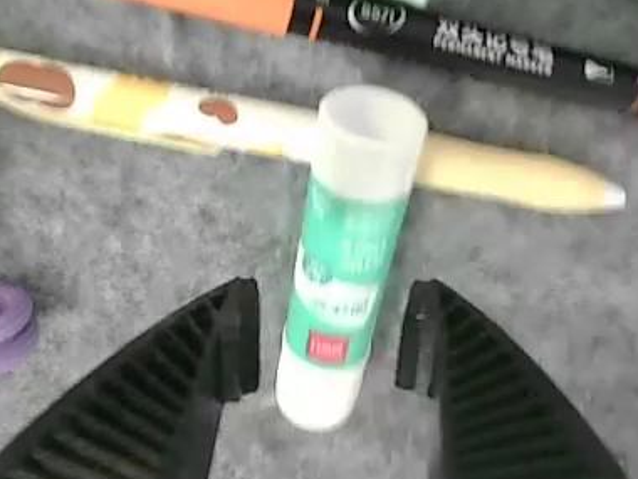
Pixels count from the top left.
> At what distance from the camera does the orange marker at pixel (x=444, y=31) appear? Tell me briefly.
About 14.7 cm from the camera.
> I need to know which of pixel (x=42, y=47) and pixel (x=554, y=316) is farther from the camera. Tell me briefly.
It's pixel (x=554, y=316).
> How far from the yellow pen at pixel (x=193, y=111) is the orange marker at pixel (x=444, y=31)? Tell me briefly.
Straight line: 5.3 cm.
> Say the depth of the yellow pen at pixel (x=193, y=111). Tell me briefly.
That's 15.4 cm.
